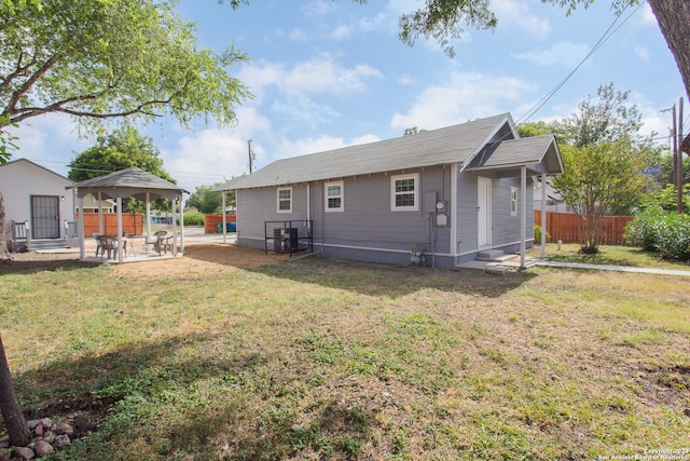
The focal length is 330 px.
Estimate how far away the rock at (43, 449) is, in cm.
217.2
